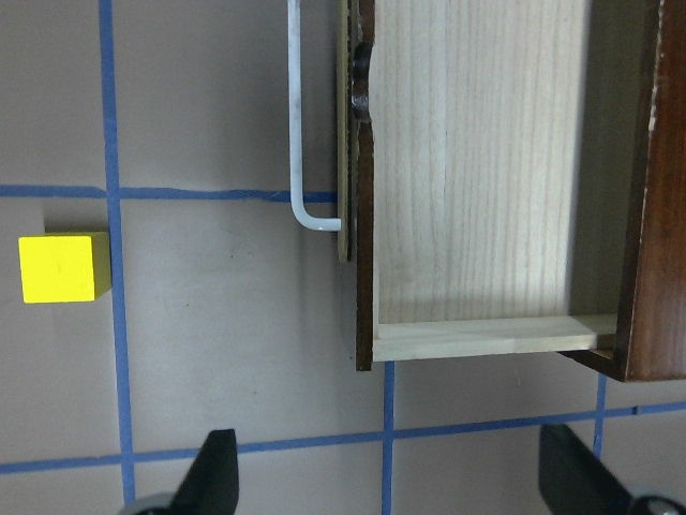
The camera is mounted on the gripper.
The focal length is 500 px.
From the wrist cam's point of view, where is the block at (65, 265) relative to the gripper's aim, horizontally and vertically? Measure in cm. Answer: Left 22.6 cm, up 3.0 cm
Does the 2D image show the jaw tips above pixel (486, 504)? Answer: Yes
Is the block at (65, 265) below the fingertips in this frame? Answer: No
